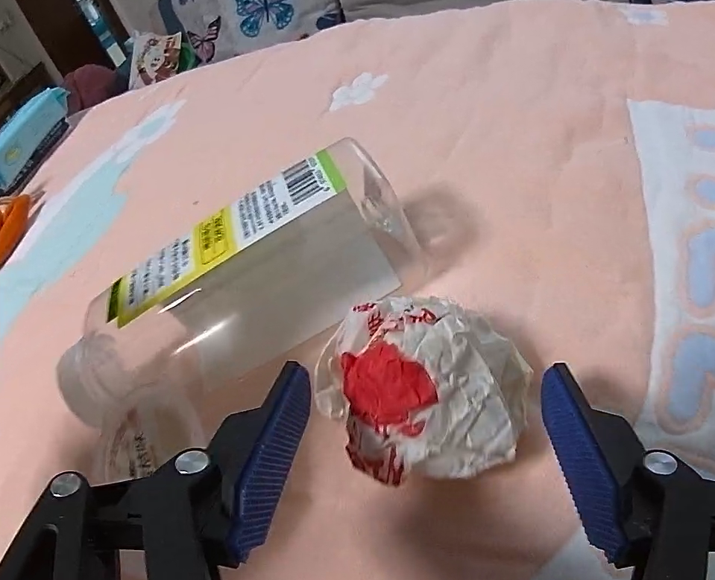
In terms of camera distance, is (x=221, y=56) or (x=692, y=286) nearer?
(x=692, y=286)

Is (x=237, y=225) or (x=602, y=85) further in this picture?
(x=602, y=85)

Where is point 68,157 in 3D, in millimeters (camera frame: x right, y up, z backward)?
(-403, 167, -520)

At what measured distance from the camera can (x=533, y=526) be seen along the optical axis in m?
0.115

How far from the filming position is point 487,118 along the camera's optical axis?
8.92 inches

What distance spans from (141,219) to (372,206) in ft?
0.760

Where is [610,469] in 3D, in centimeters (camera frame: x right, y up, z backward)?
(4.5, -3.4, -7.1)

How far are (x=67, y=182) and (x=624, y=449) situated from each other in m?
0.575

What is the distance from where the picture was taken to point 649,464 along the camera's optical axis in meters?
0.068

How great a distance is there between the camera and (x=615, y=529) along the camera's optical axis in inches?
2.42

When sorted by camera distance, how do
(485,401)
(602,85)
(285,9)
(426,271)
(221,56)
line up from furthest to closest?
(221,56) → (285,9) → (602,85) → (426,271) → (485,401)

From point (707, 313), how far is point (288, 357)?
0.161 m

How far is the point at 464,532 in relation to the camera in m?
0.122

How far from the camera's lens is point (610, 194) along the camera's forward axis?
169 millimetres

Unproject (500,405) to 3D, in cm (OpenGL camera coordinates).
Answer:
(3.6, -3.0, -11.1)

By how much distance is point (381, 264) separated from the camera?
0.574 feet

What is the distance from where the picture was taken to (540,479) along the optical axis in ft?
0.400

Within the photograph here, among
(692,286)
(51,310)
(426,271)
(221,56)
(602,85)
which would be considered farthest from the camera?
(221,56)

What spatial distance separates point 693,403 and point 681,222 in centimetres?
7.7

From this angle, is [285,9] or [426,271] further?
[285,9]

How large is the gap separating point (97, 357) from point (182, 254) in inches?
2.32

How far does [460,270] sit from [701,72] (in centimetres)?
19.5

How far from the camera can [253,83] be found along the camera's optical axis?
0.379 m
